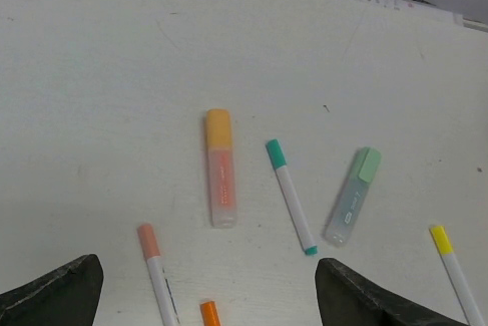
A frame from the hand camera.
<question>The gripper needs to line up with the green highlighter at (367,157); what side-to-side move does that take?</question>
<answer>right by 15.8 centimeters</answer>
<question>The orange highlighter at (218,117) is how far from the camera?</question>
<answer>38.5 centimeters</answer>
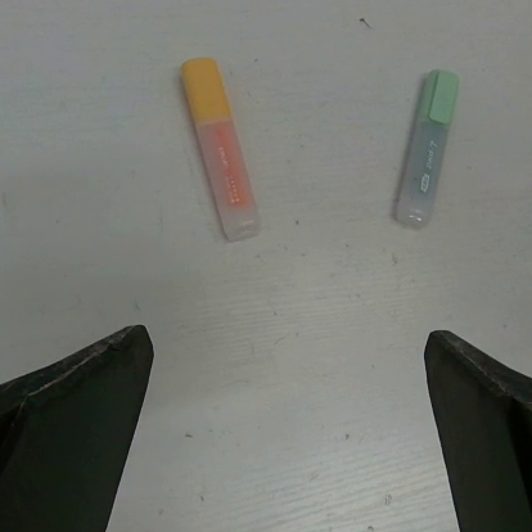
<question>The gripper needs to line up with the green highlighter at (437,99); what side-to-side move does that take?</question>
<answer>right by 9.6 centimeters</answer>
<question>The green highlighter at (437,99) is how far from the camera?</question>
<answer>34.8 centimeters</answer>
